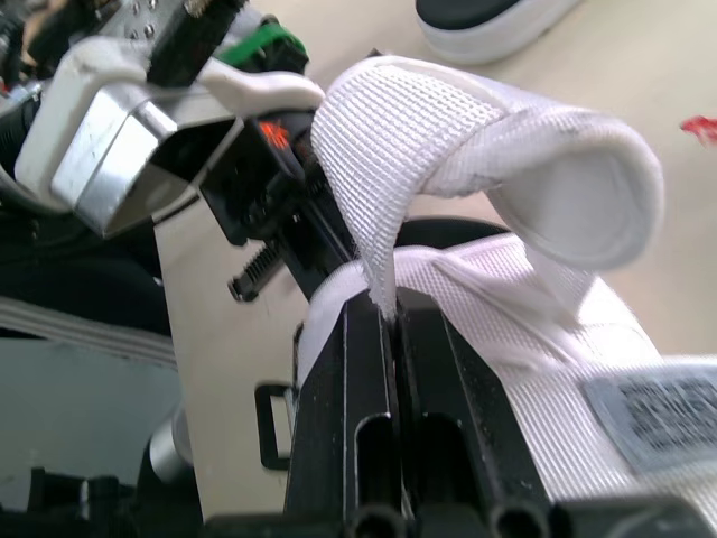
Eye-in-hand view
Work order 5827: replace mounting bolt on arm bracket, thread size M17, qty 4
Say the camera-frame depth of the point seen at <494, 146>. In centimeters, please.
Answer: The picture puts the point seen at <494, 146> at a depth of 6.6 cm.
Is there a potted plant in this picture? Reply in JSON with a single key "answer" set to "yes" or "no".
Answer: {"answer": "no"}
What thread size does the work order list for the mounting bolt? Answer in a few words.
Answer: M17 thread
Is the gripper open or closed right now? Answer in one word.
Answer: Closed
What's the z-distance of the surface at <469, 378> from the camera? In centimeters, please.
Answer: In camera coordinates, the surface at <469, 378> has a depth of 6.8 cm.
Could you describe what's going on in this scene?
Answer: A black gripper is pinching the edge of a white, mesh-textured fabric item that has a grey label with dark printing on it. Behind it is a pale surface, with white and black robotic equipment at the upper left. Part of a dark object with a white rim shows at the top, and a bit of red is visible at the right edge.
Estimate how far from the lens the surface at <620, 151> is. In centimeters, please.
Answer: The camera sees the surface at <620, 151> at a depth of 6.3 cm.
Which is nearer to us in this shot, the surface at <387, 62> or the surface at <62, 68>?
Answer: Out of the surface at <387, 62> and the surface at <62, 68>, closest to the camera is the surface at <387, 62>.
